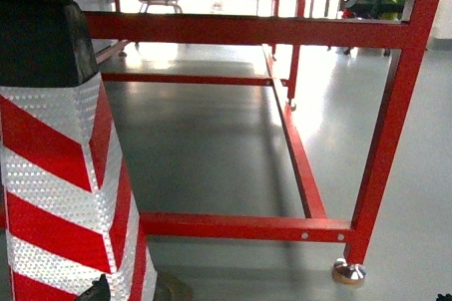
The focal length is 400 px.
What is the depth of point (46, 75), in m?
0.46
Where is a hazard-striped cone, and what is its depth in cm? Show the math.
Pixel: (73, 228)
Edges: (1, 158), (121, 149)
Size in the image = √((121 − 1)² + (158 − 149)²) = 120 px
Physical size ≈ 16.0 cm
Distance = focal length × physical size / size in the image = 400 × 16.0 / 120 = 53.3 cm
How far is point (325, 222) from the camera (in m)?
0.88
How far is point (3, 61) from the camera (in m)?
0.45
